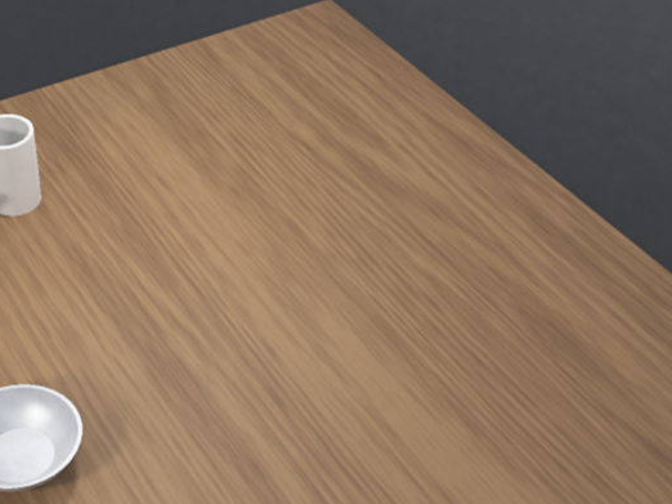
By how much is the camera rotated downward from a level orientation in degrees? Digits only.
42

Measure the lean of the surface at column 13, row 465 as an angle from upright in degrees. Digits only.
90

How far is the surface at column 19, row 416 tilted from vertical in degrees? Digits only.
49

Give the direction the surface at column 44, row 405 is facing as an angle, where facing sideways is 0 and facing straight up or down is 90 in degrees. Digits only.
34

